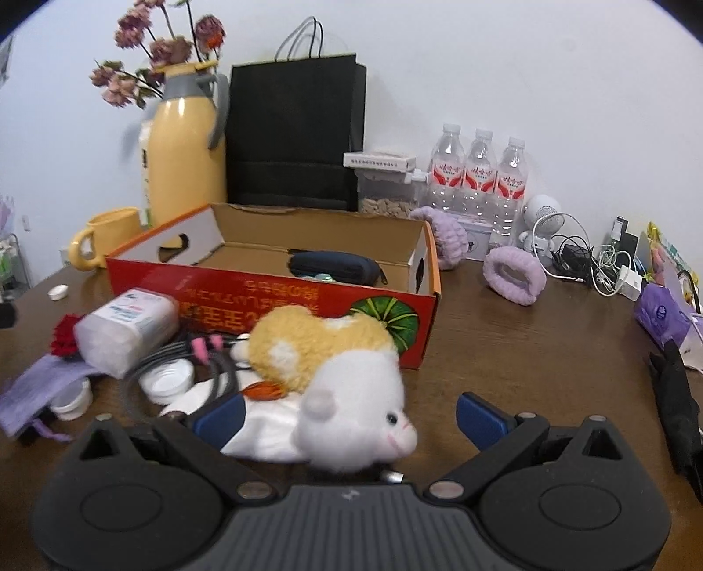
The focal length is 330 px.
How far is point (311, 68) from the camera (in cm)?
43.5
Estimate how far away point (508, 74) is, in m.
0.44
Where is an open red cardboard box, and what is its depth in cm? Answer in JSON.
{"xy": [273, 299], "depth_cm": 25.2}
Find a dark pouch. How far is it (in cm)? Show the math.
Location: (336, 264)
Edge pixels: (288, 261), (383, 272)
Apparent size = √((383 − 288)² + (272 − 261)²) = 96 px
True size ≈ 9.4 cm
Depth = focal length × true size / apparent size = 330 × 9.4 / 96 = 32.3 cm
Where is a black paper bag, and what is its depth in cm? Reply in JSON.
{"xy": [295, 132], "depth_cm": 50.2}
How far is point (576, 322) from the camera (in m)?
0.37
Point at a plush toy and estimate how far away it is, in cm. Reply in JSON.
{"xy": [325, 369], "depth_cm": 17.8}
